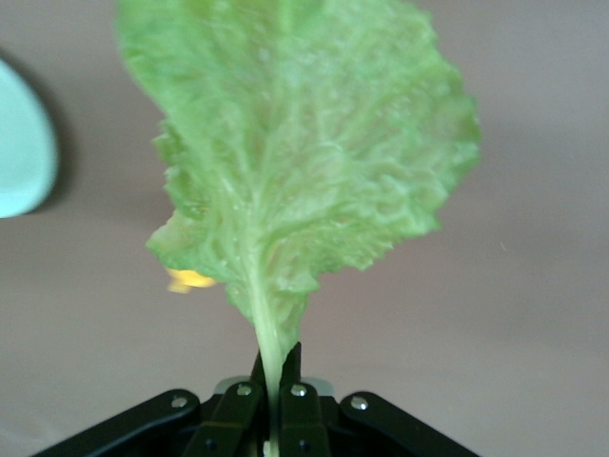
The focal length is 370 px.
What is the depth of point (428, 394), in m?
0.543
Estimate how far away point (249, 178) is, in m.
0.116
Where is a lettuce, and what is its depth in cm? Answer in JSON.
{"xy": [316, 143], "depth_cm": 11.4}
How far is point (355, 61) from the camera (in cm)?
10.7
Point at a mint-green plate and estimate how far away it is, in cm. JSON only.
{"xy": [29, 142], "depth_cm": 40.6}
